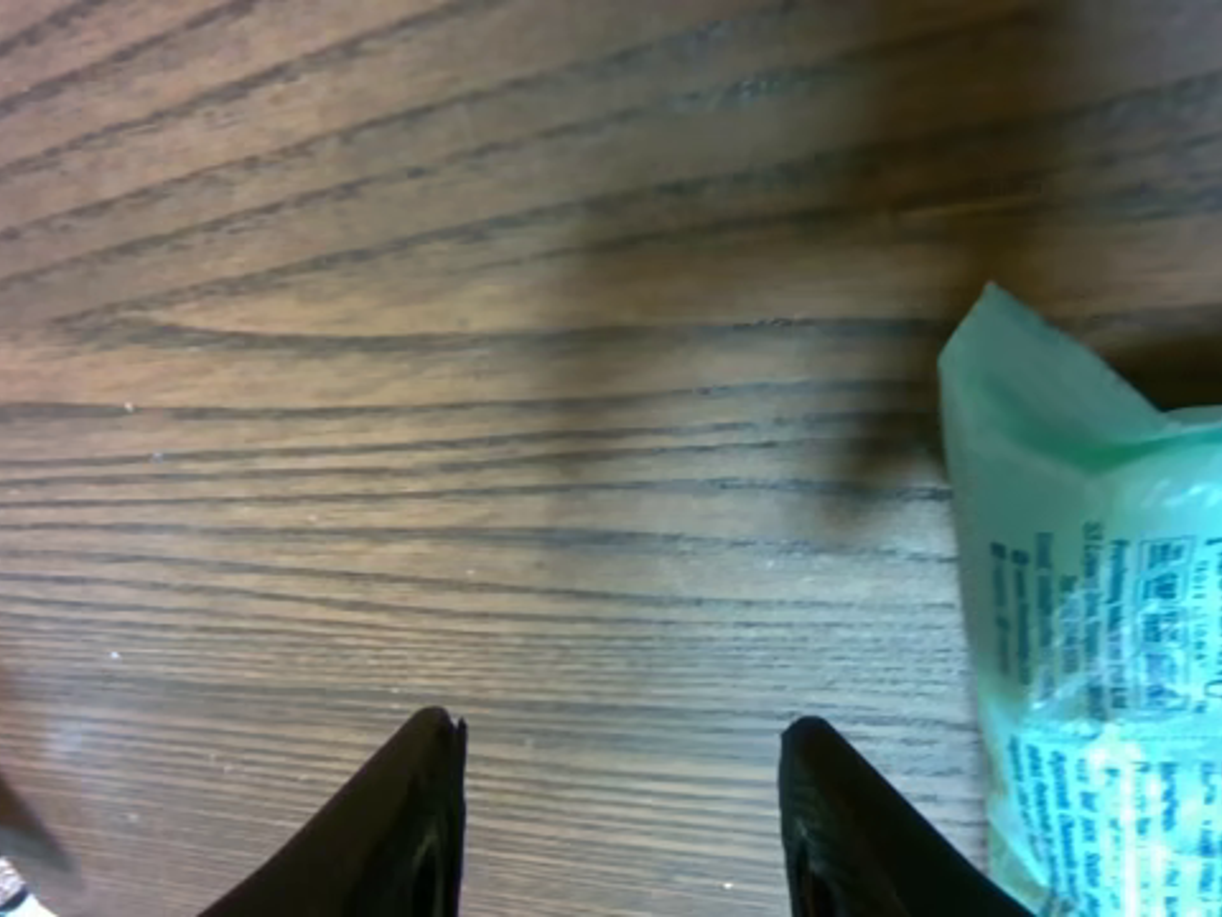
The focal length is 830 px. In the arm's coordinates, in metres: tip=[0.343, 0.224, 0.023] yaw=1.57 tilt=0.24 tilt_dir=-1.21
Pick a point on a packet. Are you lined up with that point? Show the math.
Packet: pixel (1215, 548)
Spot straight below the gripper: (689, 598)
Error right in the picture: about 0.053 m
Error up in the picture: about 0.032 m
Picture right, in the arm's axes = (cos(yaw), sin(yaw)) = (cos(1.57), sin(1.57)) = (0.001, 1.000)
Picture up, in the arm's axes = (-sin(yaw), cos(yaw)) = (-1.000, 0.001)
Move = error right * picture right + error up * picture up = 0.053 * (0.001, 1.000) + 0.032 * (-1.000, 0.001) = (-0.032, 0.053) m
Target = tip + move = (0.343, 0.224) + (-0.032, 0.053) = (0.311, 0.277) m
Length of the move = sqrt((-0.032)^2 + 0.053^2) = 0.062 m
Lined up (within 0.02 m)? 0.062 >= 0.02, so no
